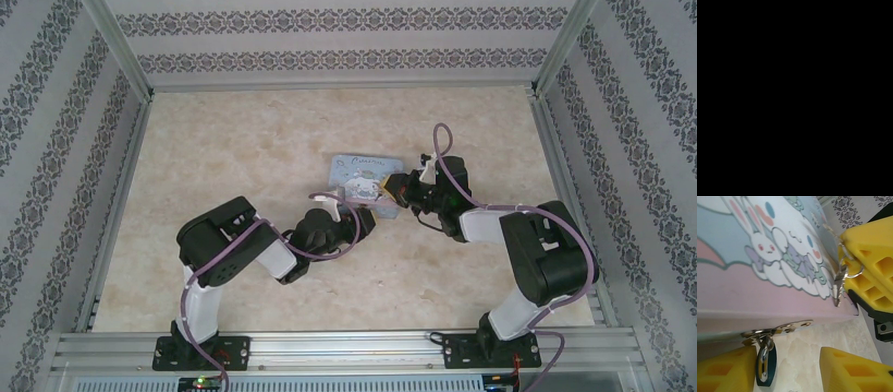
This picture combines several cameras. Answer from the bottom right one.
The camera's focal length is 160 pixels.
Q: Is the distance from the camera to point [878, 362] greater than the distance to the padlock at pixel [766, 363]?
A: Yes
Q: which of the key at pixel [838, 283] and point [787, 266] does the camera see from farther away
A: The key at pixel [838, 283]
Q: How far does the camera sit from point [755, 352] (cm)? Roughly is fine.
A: 9 cm
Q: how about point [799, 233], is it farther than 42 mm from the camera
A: Yes
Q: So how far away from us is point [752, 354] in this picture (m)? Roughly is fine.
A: 0.08 m
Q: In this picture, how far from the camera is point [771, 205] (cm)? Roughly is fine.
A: 7 cm
